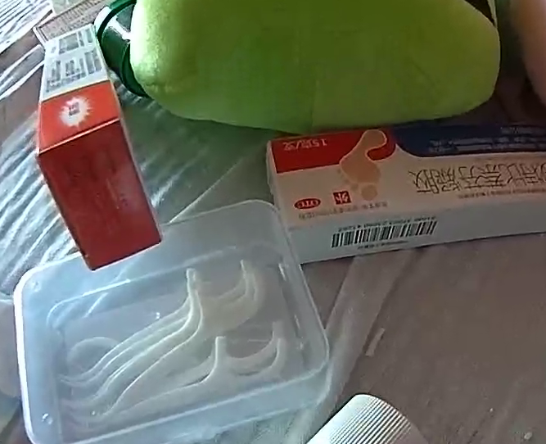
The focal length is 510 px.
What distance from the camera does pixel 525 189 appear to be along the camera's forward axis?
16.3 centimetres

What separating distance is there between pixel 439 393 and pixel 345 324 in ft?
0.123

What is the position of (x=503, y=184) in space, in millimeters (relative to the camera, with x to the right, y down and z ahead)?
(79, -16, 164)

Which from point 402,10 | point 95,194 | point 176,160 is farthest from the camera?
point 176,160

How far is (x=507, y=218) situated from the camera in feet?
0.548

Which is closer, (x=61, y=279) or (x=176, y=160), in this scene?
(x=61, y=279)

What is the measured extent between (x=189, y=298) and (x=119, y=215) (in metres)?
0.046

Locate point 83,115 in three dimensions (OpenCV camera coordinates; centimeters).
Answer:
(-4.9, -2.9, 12.3)

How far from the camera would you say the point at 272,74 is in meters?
0.161

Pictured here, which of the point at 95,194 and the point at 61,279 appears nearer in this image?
the point at 95,194

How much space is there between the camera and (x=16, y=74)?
0.267 metres

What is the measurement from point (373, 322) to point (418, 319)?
0.051 feet

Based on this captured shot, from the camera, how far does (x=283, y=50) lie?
155 mm

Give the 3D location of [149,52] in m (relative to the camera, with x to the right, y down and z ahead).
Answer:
(-0.041, -0.058, 0.160)

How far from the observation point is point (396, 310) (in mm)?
163

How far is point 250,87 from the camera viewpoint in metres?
0.164

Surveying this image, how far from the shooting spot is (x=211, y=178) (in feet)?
0.660

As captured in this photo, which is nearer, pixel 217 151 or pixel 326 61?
pixel 326 61

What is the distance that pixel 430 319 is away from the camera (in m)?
0.161

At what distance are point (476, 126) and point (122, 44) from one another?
153 mm

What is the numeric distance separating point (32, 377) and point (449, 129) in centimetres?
16.4

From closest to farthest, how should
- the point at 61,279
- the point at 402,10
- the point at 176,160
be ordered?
the point at 402,10, the point at 61,279, the point at 176,160

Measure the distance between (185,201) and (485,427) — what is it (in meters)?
0.135
